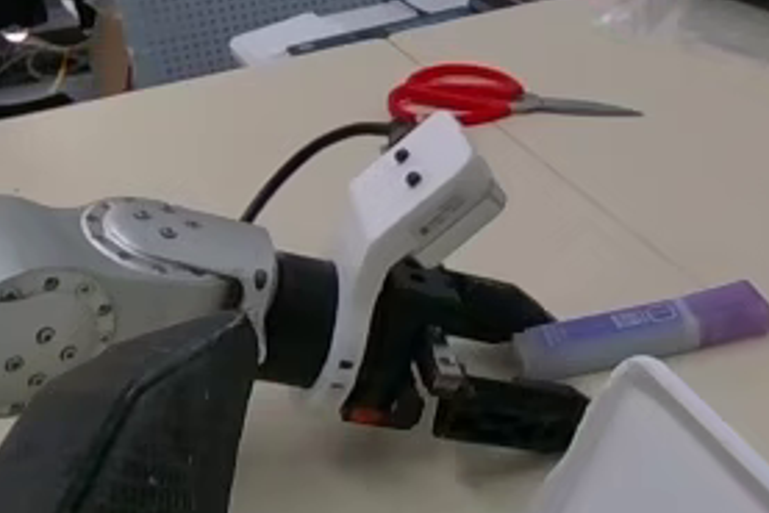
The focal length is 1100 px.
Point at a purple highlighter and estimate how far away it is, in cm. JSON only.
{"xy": [731, 311], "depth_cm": 48.0}
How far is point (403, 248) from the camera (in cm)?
37.2
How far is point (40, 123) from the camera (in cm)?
75.9
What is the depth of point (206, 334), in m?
0.09
